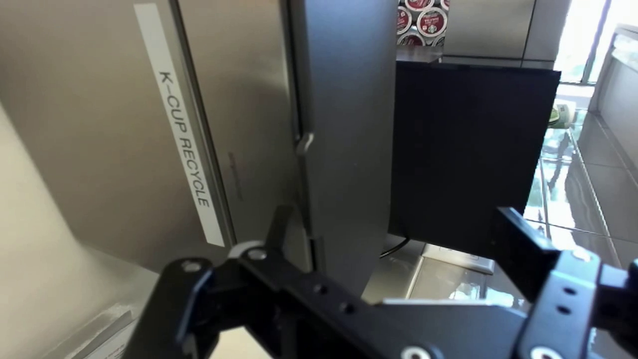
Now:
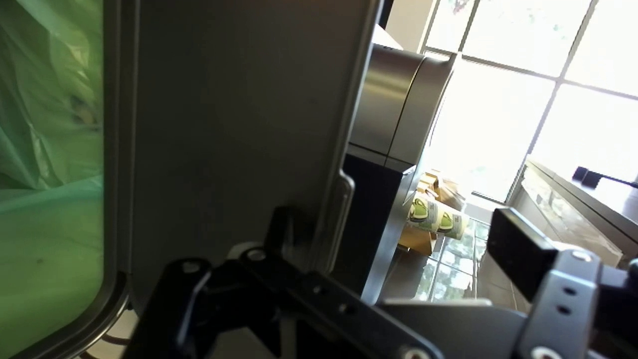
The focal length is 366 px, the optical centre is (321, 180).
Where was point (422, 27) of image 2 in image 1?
out of view
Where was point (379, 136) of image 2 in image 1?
[510, 42]
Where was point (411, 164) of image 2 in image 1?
[553, 61]
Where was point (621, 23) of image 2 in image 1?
out of view
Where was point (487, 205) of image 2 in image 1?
[561, 90]
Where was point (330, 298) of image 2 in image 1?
on the gripper
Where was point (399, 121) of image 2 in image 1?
[531, 21]
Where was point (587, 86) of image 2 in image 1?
out of view
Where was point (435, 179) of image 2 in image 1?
hidden
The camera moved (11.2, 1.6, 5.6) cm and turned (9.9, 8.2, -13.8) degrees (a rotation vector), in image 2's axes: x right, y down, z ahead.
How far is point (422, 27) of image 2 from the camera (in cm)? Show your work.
Match in image 1: out of view, so can't triangulate
Depth ≈ 341.8 cm
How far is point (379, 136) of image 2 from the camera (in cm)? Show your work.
Match in image 1: (510, 42)
Lens distortion: small
Corrected for the turn = (510, 42) rotated by (-9.9, -8.2, 13.8) degrees = (460, 154)
Disparity in x = 460 − 379 = 81 px
Pixels from centre = 460 − 321 = 139 px
Depth = (focal length × move right − pixels from centre × move ahead) ÷ disparity = (366 × 11.2 − 139 × 5.6) ÷ 81 = (4099.2 − 778.4) ÷ 81 = 3320.8 ÷ 81 = 41.0 cm
